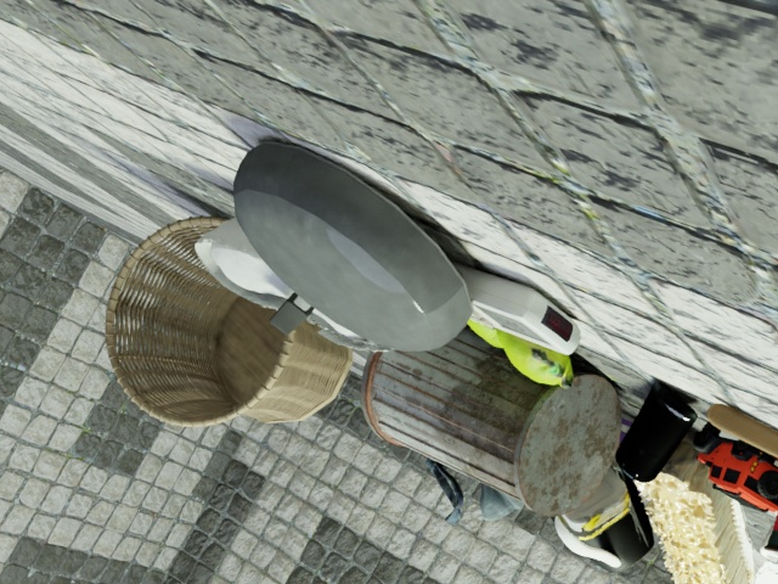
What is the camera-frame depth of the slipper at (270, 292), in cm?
96.0
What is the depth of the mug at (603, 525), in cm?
105.0
